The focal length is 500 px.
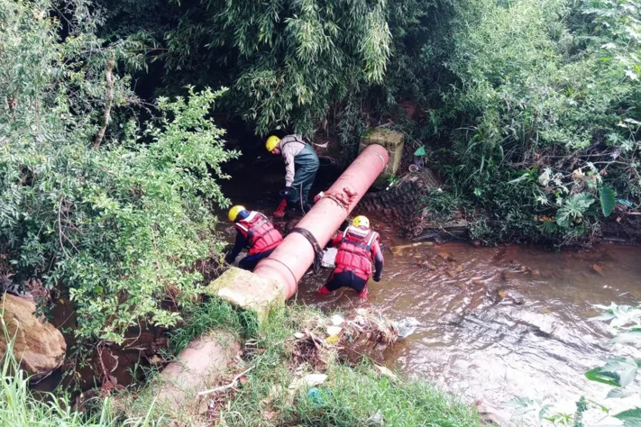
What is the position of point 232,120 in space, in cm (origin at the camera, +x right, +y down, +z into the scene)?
(-148, -156, 825)

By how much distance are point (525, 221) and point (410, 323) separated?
300cm

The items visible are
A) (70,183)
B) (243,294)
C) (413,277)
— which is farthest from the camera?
(413,277)

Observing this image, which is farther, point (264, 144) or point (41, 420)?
point (264, 144)

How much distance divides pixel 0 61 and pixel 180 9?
133 inches

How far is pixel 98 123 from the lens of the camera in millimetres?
6059

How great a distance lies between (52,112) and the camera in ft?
14.3

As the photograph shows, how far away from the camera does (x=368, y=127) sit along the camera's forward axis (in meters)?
8.27

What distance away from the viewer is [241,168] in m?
9.12

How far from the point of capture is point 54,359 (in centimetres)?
465

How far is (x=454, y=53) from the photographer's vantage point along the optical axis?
8.10 metres

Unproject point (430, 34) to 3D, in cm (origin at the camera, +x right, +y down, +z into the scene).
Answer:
(185, -302, 836)

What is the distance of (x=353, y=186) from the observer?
22.9 feet

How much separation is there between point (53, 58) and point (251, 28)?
2552 millimetres

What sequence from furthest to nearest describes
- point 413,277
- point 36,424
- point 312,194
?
point 312,194
point 413,277
point 36,424

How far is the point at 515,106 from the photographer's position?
7.59 metres

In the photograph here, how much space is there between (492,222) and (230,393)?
498 cm

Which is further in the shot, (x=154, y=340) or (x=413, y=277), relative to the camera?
(x=413, y=277)

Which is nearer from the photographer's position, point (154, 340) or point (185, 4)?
point (154, 340)

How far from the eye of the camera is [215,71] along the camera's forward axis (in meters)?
7.07

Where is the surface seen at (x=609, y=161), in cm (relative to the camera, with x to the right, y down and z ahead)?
(413, -74, 720)

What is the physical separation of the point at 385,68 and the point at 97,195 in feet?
17.3

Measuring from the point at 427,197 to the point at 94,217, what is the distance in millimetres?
5271
